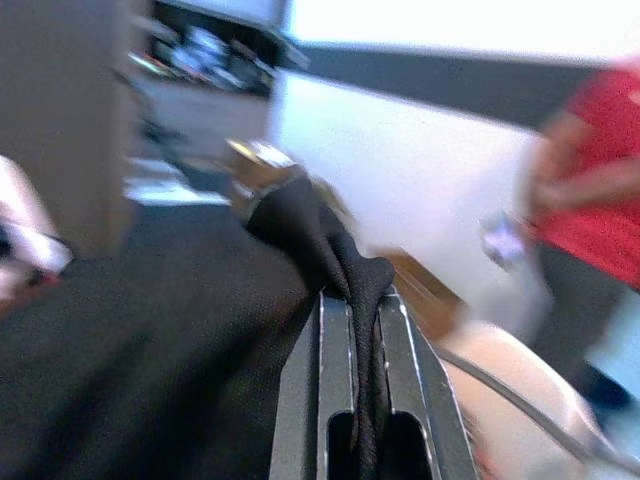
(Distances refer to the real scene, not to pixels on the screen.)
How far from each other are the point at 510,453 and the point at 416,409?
630mm

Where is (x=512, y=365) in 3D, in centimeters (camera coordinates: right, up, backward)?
(28.5, -18.9, -61.0)

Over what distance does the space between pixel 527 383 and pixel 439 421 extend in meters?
0.614

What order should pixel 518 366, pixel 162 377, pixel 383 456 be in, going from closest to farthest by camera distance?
pixel 383 456
pixel 162 377
pixel 518 366

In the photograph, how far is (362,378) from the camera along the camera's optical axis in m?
0.075

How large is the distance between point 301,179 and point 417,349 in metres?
0.075

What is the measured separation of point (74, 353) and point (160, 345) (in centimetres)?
1.9

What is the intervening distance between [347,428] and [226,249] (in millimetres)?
69

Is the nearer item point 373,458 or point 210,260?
point 373,458

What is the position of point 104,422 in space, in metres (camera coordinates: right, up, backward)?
(-0.047, -0.039, -0.088)

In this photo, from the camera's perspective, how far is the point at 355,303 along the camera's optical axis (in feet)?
0.281

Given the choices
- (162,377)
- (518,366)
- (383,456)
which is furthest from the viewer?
(518,366)

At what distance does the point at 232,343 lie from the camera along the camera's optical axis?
96 millimetres

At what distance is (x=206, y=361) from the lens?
0.094 metres

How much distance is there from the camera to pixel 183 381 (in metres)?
0.091

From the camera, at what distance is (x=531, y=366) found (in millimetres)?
592

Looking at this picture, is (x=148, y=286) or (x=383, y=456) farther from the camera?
(x=148, y=286)

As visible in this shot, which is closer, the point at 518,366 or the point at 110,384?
the point at 110,384

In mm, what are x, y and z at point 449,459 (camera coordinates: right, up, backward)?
(19, -32, -60)

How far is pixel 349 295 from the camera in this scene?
88 mm

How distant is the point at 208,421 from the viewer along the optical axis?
9.2 cm

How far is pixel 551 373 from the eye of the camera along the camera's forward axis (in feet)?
1.886
